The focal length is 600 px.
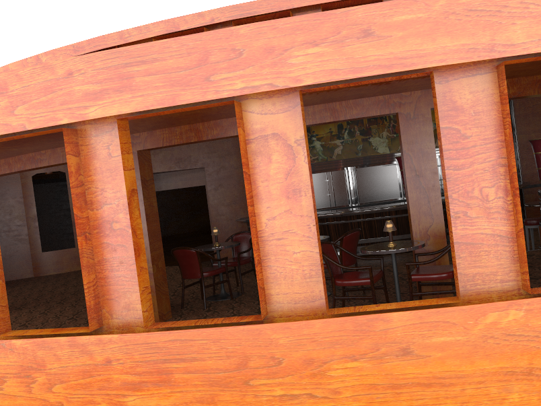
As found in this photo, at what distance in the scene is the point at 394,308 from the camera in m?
3.89

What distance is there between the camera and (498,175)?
12.3 ft

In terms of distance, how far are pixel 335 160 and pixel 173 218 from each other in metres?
14.1

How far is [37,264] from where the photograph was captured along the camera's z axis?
13850 mm

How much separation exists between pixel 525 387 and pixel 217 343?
6.36 feet

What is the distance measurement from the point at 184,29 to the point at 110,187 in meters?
3.12

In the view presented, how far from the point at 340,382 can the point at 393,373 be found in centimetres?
34

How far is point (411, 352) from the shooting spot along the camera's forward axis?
145 inches

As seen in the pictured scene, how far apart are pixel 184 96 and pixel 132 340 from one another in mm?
1670

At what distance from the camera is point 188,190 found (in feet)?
94.0

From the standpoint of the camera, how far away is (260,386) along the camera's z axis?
3878 mm

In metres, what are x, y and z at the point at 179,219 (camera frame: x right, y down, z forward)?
(-4.29, 0.79, 28.35)

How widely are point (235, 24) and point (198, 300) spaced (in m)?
3.72

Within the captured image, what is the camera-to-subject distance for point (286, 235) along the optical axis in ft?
13.1

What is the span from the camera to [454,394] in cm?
365

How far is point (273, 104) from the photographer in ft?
13.0

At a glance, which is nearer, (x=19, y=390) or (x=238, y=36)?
(x=238, y=36)

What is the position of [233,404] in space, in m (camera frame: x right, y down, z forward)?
(-0.24, 1.32, 3.93)

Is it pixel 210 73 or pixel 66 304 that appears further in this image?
pixel 66 304

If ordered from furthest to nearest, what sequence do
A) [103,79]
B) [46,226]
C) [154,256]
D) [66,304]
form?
[46,226], [66,304], [154,256], [103,79]

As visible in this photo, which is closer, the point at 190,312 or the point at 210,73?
the point at 210,73

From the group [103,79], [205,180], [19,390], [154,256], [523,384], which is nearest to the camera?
[523,384]

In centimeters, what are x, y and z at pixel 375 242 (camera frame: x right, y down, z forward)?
(230, 87, 1297)
